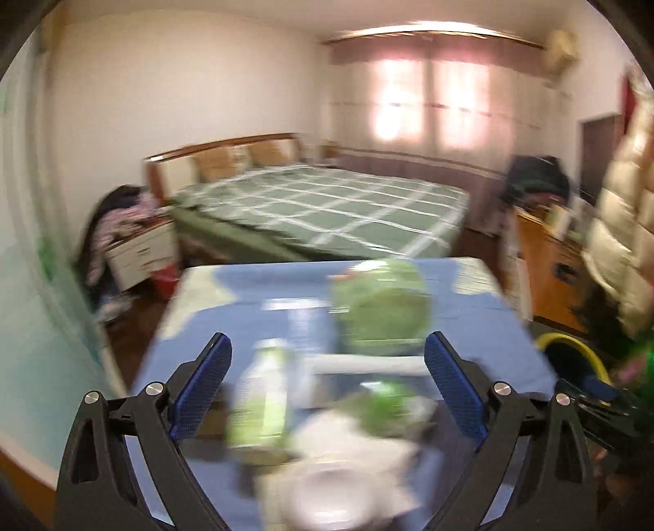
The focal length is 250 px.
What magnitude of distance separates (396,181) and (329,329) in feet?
6.889

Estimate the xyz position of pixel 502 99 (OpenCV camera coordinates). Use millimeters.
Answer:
(1968, -1889, 1756)

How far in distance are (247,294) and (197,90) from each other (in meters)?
2.502

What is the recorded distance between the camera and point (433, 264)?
465mm

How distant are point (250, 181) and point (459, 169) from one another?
2301 mm

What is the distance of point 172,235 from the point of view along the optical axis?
172.1cm

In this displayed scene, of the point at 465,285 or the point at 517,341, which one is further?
the point at 465,285

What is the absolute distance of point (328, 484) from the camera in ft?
0.378

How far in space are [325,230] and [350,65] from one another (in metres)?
3.051

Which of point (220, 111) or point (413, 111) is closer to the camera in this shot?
point (220, 111)

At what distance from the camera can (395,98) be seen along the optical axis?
254.7 cm

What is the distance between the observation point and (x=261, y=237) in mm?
1195

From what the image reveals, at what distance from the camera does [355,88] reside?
9.045 ft

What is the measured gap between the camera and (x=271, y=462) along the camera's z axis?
16.8 cm

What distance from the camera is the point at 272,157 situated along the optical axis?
98.31 inches

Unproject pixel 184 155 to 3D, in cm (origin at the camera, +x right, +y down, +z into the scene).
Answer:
(-130.1, -105.4, 189.2)

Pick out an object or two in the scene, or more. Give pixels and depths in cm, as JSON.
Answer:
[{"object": "blue-covered desk", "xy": [469, 326], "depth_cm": 33.8}, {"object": "green-labelled plastic bottle", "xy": [266, 392], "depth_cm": 21.5}]

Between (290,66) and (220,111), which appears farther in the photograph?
(290,66)
